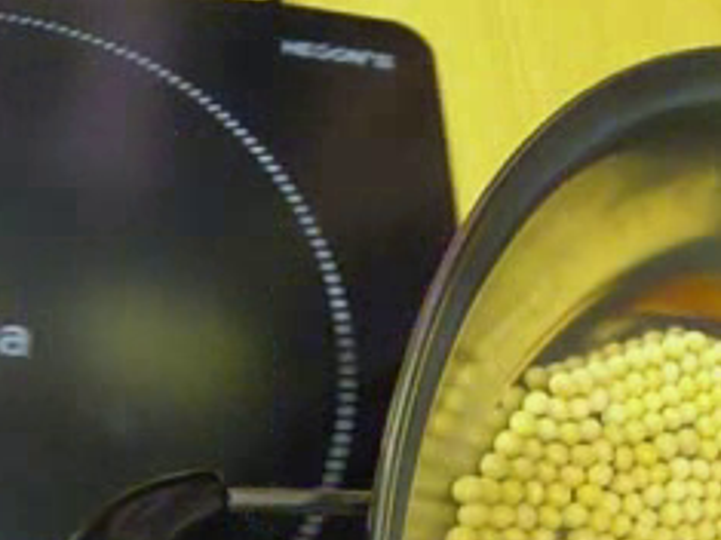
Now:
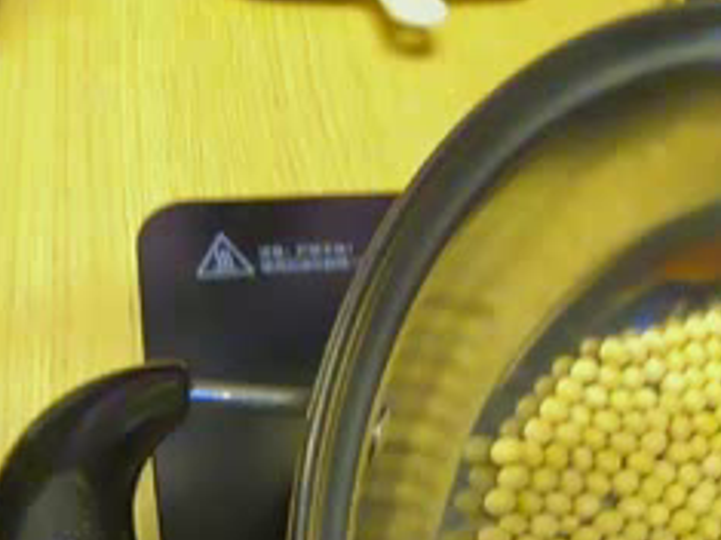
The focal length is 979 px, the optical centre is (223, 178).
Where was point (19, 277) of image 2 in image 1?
out of view
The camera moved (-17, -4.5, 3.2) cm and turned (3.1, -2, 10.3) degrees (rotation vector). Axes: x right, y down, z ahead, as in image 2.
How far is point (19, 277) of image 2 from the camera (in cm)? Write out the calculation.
Match in image 1: out of view, so can't triangulate
Estimated depth ~ 26.7 cm
